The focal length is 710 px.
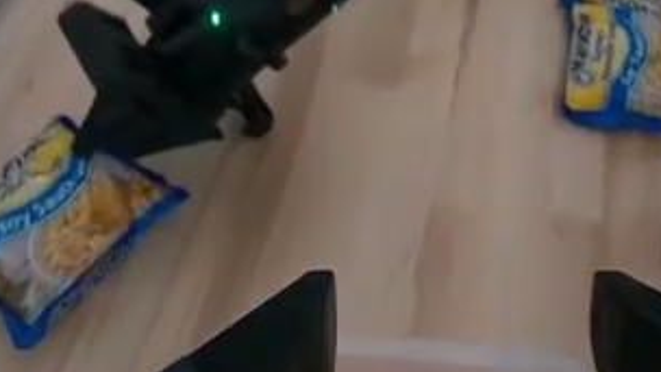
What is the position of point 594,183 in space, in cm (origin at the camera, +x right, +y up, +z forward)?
(21.6, 0.2, 55.5)

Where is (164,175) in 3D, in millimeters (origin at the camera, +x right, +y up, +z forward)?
(-119, 8, 528)

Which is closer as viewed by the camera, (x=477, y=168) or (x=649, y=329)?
(x=649, y=329)

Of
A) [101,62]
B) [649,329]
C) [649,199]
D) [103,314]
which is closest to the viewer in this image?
[649,329]

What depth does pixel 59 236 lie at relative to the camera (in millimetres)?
458

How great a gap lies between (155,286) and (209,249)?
43 mm

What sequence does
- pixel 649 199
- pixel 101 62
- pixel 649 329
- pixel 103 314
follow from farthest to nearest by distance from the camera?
pixel 649 199, pixel 103 314, pixel 101 62, pixel 649 329

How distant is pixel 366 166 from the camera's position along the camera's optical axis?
0.547m

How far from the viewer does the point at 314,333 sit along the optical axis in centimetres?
8.8

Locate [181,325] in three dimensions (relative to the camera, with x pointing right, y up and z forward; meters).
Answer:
(-0.094, -0.090, 0.467)

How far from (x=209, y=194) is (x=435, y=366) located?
25.4 centimetres

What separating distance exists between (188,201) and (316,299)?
434 mm

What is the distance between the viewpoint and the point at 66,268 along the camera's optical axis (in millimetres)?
450

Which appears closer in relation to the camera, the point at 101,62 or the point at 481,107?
the point at 101,62

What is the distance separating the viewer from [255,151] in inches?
21.50

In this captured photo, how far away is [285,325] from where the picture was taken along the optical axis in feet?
0.279

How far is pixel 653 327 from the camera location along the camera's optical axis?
0.264ft

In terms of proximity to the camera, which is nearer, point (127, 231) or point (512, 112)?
point (127, 231)

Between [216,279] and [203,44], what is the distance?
157 millimetres

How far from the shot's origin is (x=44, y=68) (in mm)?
574

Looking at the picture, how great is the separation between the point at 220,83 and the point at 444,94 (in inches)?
8.54

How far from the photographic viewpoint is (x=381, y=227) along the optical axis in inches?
20.41

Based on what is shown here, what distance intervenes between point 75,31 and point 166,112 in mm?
78
